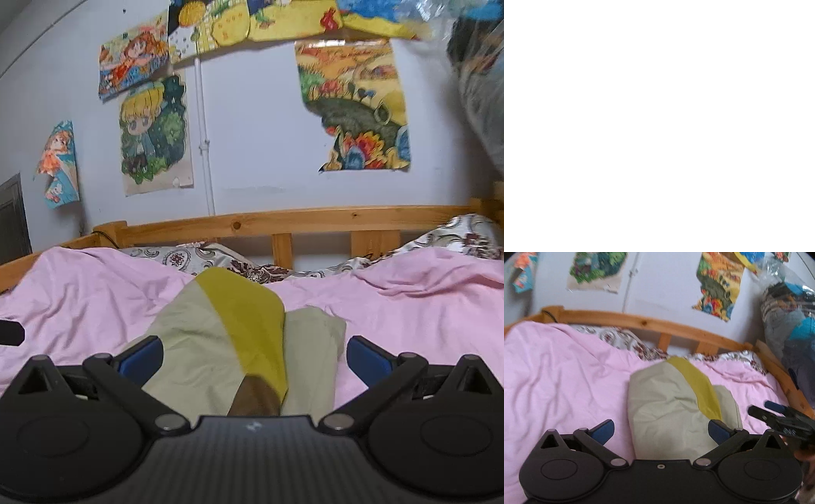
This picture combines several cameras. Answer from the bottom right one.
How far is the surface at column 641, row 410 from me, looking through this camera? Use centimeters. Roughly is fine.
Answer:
Roughly 26 centimeters from the viewpoint.
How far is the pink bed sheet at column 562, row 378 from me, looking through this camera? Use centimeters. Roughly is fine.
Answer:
Roughly 29 centimeters from the viewpoint.
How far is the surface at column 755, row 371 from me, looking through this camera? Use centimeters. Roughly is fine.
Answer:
Roughly 51 centimeters from the viewpoint.
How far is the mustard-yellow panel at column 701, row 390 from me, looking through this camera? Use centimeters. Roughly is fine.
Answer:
Roughly 34 centimeters from the viewpoint.
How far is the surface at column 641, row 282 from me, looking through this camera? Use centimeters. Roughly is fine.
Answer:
Roughly 52 centimeters from the viewpoint.
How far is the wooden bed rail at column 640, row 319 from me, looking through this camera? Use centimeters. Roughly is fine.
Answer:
Roughly 56 centimeters from the viewpoint.
